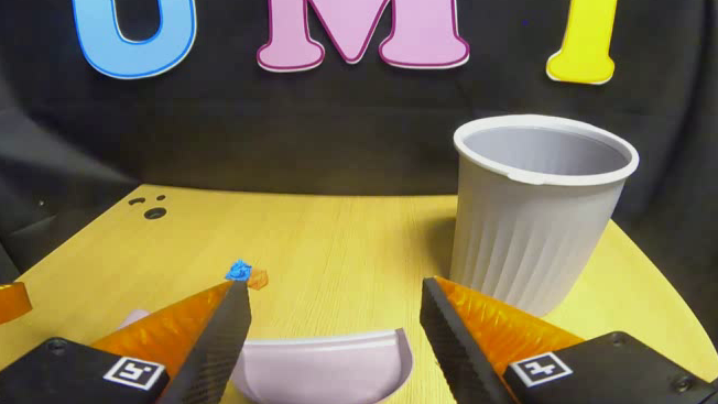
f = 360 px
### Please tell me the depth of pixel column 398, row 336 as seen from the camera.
It's roughly 0.411 m from the lens.

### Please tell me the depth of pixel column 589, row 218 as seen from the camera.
It's roughly 0.291 m from the lens.

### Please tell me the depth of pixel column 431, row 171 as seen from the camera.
It's roughly 0.676 m from the lens.

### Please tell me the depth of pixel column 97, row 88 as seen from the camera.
It's roughly 0.558 m from the lens.

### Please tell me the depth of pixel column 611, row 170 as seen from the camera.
It's roughly 0.332 m from the lens.

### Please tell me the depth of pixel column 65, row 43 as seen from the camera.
It's roughly 0.474 m from the lens.

